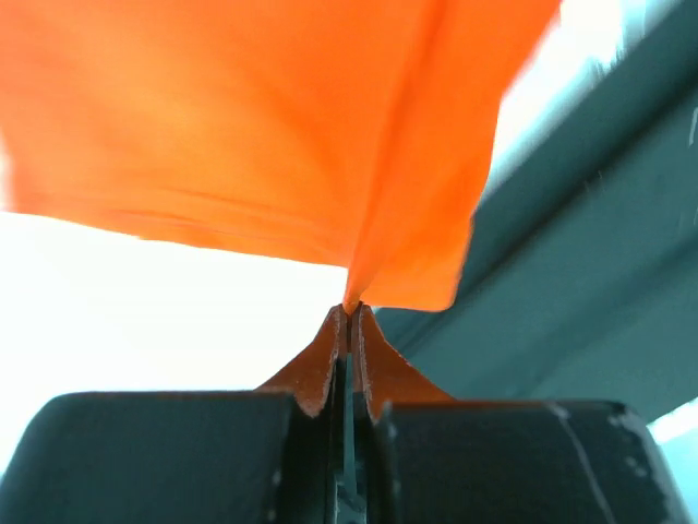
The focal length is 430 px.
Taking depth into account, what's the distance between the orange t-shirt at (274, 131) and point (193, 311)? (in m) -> 0.175 m
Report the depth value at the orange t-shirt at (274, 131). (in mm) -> 203 mm
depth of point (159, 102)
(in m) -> 0.197 m
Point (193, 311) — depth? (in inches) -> 12.6 in
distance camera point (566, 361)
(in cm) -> 24.0 cm
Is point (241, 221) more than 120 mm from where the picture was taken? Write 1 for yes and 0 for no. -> 1
